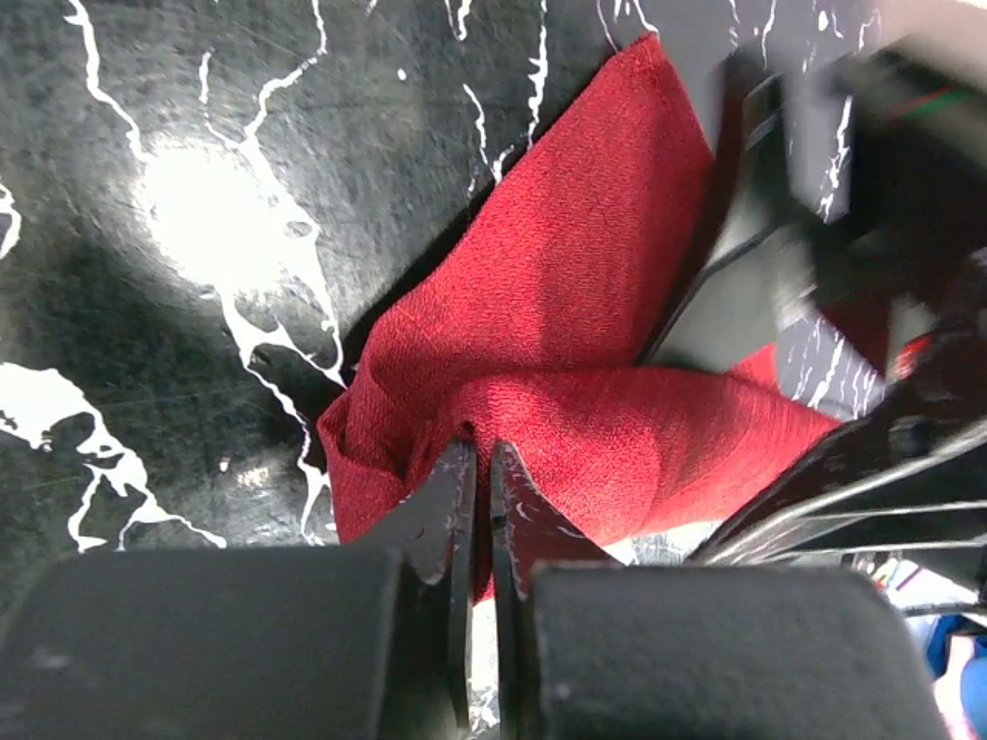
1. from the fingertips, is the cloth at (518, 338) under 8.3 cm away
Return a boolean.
true
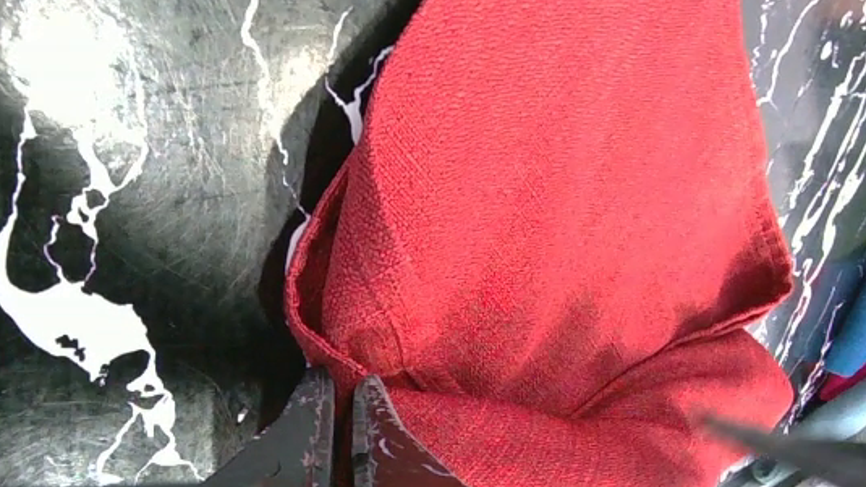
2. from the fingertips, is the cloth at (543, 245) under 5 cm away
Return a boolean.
false
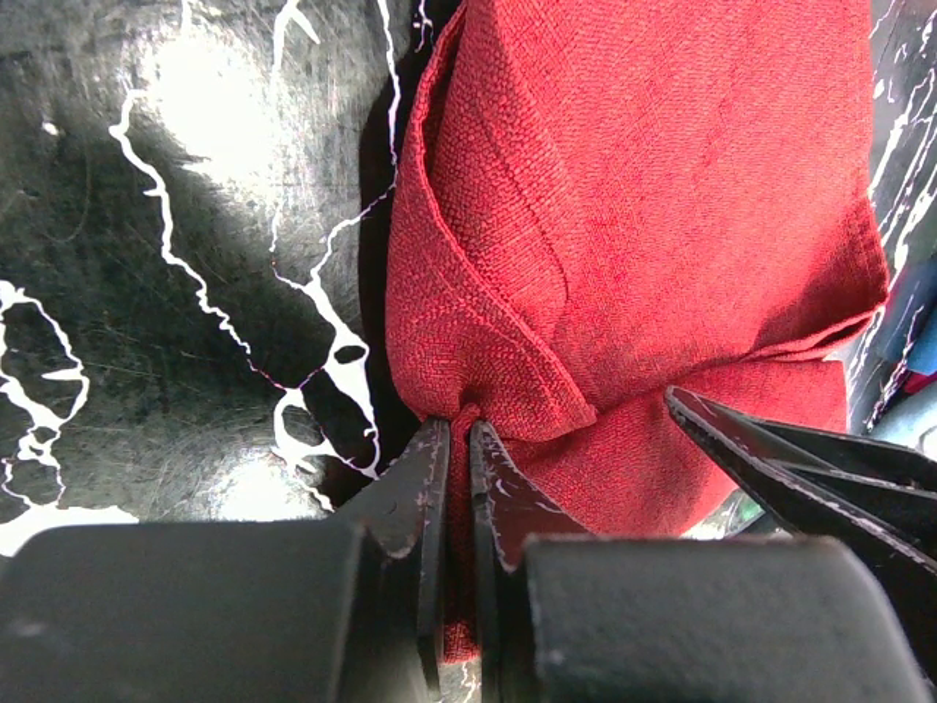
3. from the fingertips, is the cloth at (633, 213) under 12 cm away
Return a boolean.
true
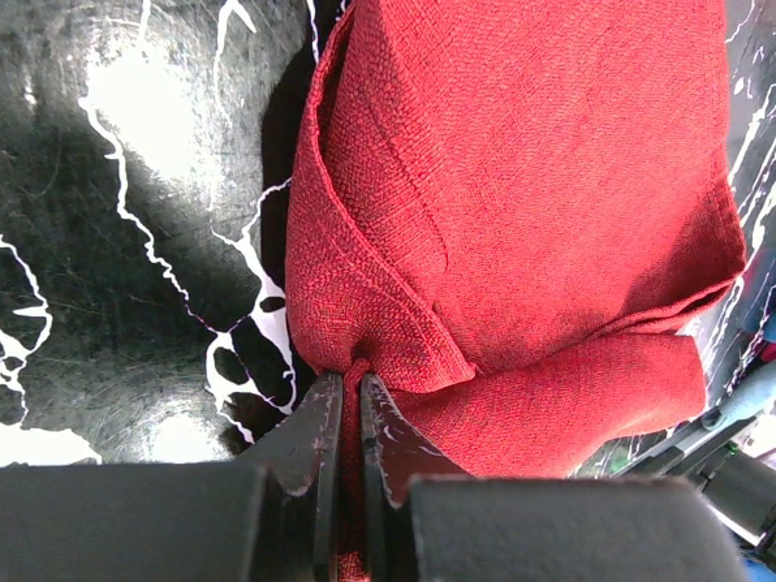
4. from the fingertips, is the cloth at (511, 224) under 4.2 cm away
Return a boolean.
false
